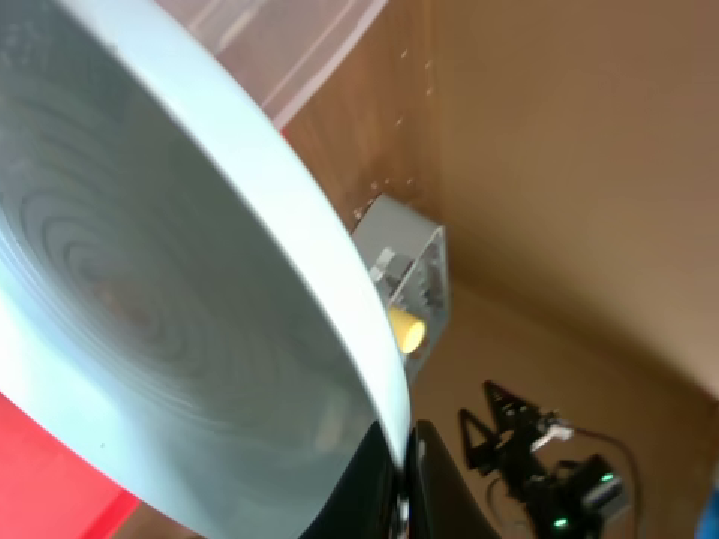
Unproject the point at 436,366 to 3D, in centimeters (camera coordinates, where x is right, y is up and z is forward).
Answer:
(18.4, -22.8, 113.6)

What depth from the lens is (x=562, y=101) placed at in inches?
22.58

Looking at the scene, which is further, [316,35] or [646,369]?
[646,369]

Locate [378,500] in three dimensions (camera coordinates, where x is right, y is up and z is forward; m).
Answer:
(0.003, -0.030, 0.063)

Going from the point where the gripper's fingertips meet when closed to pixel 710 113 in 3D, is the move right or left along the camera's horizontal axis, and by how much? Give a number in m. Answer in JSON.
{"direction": "right", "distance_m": 0.356}

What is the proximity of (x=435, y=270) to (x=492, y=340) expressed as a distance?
16.12 inches

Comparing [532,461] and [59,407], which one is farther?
[532,461]

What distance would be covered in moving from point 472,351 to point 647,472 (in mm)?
449

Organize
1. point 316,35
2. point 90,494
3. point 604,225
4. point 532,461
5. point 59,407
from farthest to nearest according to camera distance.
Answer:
point 604,225 > point 532,461 > point 90,494 > point 316,35 > point 59,407

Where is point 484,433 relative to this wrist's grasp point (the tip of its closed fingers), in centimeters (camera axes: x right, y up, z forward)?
(18.0, -21.2, 61.8)

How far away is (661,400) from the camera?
102.1 centimetres

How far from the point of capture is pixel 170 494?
18.2 cm

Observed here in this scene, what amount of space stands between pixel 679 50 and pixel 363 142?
1.132 feet

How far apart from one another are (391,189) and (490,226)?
0.884 feet

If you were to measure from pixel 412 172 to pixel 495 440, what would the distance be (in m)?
0.424

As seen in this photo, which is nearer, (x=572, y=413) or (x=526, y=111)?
(x=526, y=111)

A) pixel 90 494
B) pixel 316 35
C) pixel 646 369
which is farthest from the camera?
pixel 646 369

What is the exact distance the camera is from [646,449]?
0.989m

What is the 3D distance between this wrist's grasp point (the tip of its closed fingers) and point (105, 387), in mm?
145

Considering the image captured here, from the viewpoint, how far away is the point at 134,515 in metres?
0.544

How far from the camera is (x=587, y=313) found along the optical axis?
96.9 cm

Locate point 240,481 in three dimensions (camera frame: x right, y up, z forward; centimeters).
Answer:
(-4.1, -7.3, 17.2)

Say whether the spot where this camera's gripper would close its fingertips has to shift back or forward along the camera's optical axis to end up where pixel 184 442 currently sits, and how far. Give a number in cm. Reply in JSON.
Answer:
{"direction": "forward", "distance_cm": 9.1}

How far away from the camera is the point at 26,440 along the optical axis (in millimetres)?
371

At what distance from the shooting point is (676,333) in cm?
84.9

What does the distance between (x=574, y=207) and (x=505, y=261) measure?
0.899 ft

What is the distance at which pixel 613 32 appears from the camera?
46.3 centimetres
